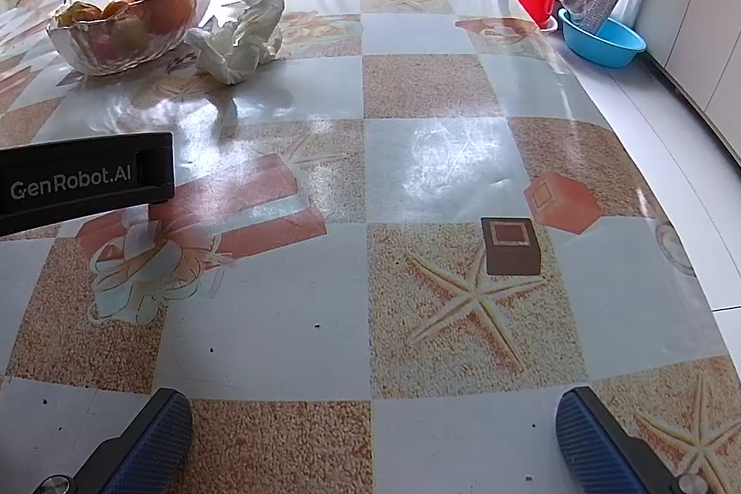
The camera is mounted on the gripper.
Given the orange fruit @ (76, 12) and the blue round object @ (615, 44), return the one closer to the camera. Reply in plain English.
Closer: the orange fruit
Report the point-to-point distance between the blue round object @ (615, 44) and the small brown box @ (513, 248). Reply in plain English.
About 157.3 cm, straight-line.
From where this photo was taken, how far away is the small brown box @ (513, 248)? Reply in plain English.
Looks like 14.3 cm.
